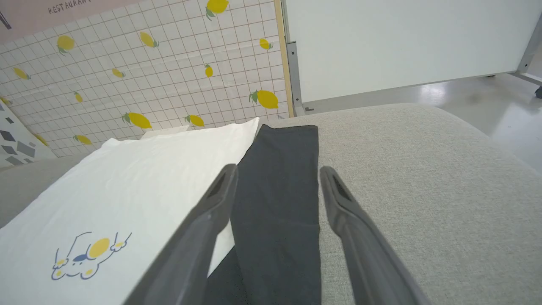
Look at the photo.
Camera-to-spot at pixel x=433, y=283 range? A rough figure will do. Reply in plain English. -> Along the camera's viewing axis, the spot at pixel x=433, y=283 is 155 mm out.
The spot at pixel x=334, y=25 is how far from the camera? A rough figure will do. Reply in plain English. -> The estimated depth of the spot at pixel x=334, y=25 from the camera is 884 mm.
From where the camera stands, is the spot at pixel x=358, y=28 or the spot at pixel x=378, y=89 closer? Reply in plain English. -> Comparing how far the spot at pixel x=358, y=28 and the spot at pixel x=378, y=89 are from the camera, the nearer is the spot at pixel x=358, y=28.
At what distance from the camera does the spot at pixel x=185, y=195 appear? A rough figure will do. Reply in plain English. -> In camera coordinates, the spot at pixel x=185, y=195 has a depth of 274 mm.
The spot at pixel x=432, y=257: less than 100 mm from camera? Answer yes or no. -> no
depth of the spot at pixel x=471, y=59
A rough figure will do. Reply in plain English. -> The spot at pixel x=471, y=59 lies at roughly 971 mm from the camera.
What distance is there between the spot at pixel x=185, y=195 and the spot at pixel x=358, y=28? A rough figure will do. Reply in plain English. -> Straight-line distance, the spot at pixel x=185, y=195 to the spot at pixel x=358, y=28: 989 mm.
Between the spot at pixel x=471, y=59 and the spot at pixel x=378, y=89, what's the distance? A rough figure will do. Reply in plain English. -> The straight-line distance between the spot at pixel x=471, y=59 and the spot at pixel x=378, y=89 is 457 mm.
